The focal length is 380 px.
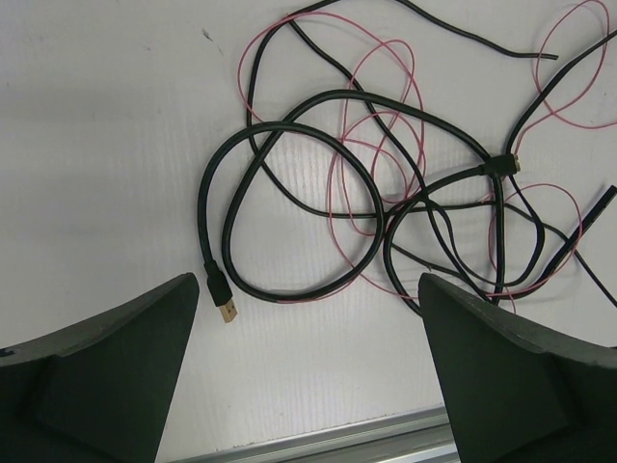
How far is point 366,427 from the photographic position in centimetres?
29.4

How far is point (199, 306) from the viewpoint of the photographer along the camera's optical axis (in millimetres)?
239

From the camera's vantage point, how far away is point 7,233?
0.20 meters

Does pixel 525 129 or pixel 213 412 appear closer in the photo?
pixel 213 412

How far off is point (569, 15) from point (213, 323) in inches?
12.93

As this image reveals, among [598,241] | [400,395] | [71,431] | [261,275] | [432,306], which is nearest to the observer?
[71,431]

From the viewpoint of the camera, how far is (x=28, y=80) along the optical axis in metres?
0.19

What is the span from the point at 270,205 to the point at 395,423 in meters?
0.20

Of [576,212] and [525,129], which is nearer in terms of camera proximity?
[525,129]

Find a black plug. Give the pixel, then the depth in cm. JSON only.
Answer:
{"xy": [221, 298], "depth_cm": 23.0}

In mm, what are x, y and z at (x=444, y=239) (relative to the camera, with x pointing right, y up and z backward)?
(99, -2, -277)

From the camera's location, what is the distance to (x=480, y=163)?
0.894 ft

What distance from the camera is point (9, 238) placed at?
205 mm

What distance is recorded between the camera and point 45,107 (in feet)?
0.65

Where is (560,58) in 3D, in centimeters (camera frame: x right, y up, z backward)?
(18.3, 13.1, -27.3)

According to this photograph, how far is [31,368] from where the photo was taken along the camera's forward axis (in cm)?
6.2

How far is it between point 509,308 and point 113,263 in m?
0.29

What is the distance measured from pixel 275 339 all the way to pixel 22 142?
0.608ft
